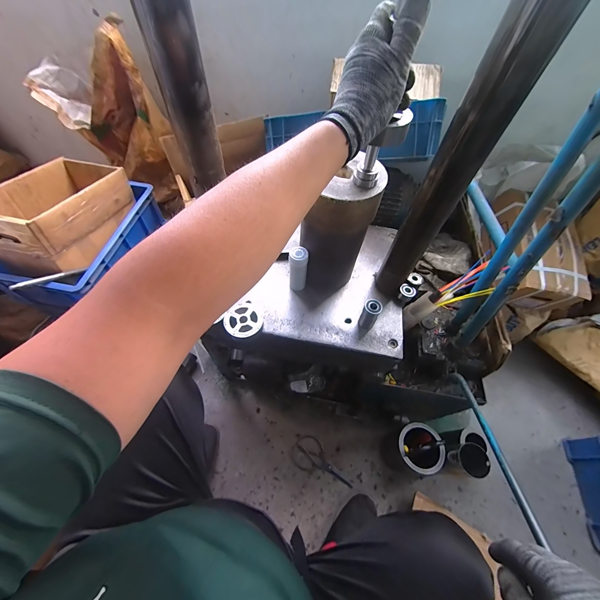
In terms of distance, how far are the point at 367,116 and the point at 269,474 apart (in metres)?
0.911

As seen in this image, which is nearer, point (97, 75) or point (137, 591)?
point (137, 591)

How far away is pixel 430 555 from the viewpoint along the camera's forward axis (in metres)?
0.350

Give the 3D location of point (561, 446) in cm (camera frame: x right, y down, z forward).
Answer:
(88.7, 49.8, 90.0)

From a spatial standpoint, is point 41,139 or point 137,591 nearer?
point 137,591

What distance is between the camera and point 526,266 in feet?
1.426

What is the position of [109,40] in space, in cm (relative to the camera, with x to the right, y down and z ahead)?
(-51.7, -70.4, 71.9)

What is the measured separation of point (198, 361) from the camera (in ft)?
3.190

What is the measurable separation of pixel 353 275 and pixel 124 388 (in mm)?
547

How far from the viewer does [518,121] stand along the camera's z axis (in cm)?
85.3

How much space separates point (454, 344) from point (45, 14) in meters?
1.512

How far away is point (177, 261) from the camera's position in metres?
0.196

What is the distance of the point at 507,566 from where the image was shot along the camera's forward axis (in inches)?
11.27

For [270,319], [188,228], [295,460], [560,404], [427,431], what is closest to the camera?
[188,228]

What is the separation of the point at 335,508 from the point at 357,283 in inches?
25.98

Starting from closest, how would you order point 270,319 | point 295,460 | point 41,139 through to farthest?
point 270,319
point 295,460
point 41,139

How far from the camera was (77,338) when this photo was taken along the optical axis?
0.176m

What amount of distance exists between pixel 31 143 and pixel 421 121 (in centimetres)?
150.9

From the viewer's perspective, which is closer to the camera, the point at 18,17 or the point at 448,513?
the point at 448,513

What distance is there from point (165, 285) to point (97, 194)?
0.712m

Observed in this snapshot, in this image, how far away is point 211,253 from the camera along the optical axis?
0.676ft

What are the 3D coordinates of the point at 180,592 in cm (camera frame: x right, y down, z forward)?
(-10.9, 26.5, 24.1)

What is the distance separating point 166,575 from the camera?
243 millimetres
